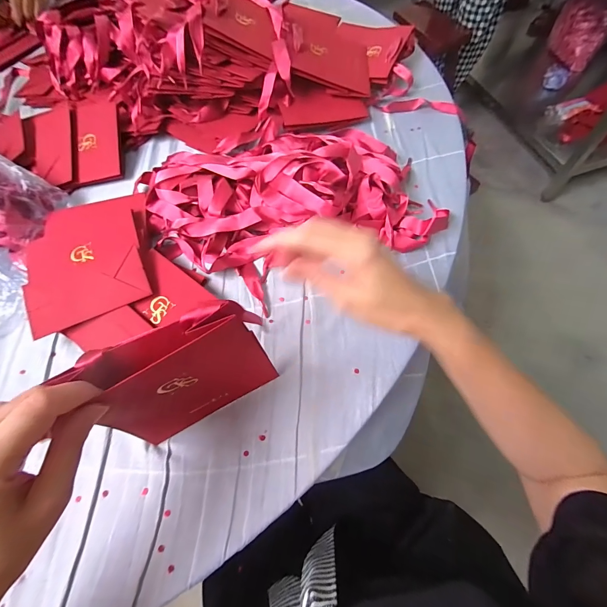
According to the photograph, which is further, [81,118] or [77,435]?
[81,118]

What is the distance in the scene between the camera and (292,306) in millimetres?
367

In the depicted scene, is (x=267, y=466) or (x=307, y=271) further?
(x=267, y=466)

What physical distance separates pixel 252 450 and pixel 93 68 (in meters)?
0.675

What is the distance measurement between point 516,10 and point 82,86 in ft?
8.099

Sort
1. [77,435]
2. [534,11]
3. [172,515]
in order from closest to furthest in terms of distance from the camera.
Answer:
[77,435], [172,515], [534,11]

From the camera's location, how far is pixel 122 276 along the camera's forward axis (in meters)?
0.365

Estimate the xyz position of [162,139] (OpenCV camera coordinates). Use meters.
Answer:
(-0.237, -0.277, 0.521)

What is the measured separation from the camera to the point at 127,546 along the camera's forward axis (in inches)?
10.78

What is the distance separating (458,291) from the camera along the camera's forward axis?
148.1 centimetres

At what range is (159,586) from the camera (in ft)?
0.856

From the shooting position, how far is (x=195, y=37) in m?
0.429

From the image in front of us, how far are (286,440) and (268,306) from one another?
0.490ft

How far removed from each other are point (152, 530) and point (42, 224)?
16.20 inches

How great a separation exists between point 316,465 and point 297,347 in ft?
0.388

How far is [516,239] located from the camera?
1.327 m

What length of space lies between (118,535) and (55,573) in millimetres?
58

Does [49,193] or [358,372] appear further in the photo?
[49,193]

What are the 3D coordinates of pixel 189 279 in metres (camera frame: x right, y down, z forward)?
(-0.140, -0.029, 0.380)

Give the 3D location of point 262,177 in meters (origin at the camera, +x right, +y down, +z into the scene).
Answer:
(-0.053, -0.162, 0.399)

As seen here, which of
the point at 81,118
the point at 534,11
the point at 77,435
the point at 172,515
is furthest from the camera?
the point at 534,11

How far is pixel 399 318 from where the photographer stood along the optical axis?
23.0 cm

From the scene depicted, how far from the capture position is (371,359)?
33.1 cm
